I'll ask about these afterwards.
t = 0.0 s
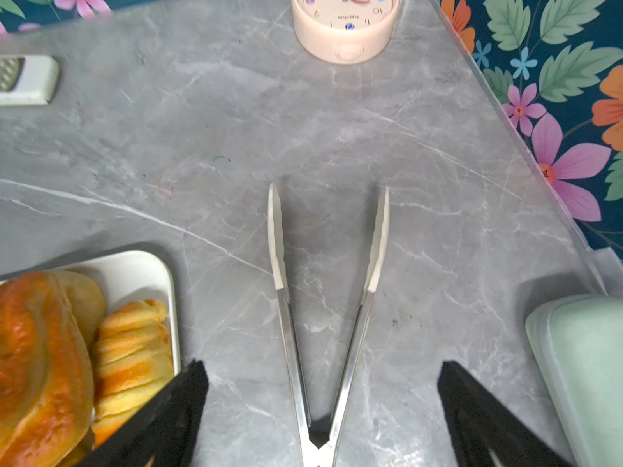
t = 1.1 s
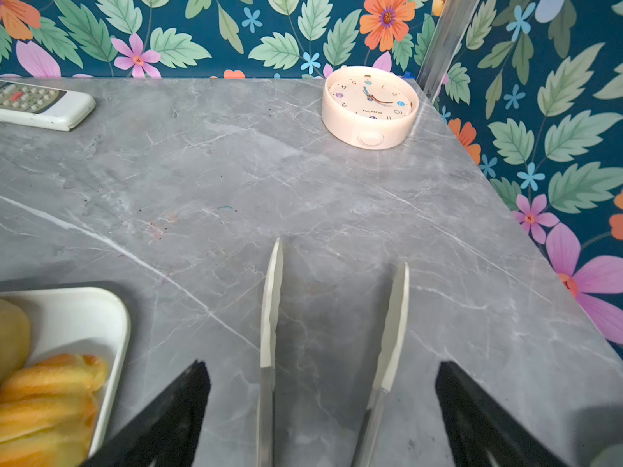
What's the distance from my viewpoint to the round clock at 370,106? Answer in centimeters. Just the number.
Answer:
32.6
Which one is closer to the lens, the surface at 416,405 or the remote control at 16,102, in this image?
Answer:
surface at 416,405
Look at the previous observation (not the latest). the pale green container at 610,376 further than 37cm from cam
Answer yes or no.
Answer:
No
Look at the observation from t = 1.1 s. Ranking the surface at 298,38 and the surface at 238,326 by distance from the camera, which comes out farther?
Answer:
surface at 298,38
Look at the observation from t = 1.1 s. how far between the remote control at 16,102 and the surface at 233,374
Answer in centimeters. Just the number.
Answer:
35.8
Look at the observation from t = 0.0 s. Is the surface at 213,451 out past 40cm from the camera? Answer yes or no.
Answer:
No
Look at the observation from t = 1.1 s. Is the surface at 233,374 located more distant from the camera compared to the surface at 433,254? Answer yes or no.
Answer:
No
